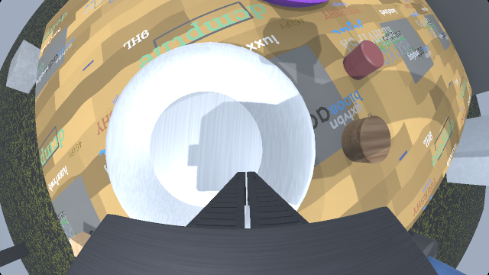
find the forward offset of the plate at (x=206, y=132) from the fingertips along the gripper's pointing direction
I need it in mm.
The plate at (x=206, y=132) is 21 mm ahead.
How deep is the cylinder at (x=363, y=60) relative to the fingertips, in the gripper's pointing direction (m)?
0.027 m forward.
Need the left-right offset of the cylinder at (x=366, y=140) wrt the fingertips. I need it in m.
0.086 m to the right or so.
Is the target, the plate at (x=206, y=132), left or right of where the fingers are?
My answer: left.
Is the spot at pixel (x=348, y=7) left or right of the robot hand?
My answer: right.
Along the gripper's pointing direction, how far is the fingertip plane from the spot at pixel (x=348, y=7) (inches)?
About 3.8 in along the axis.
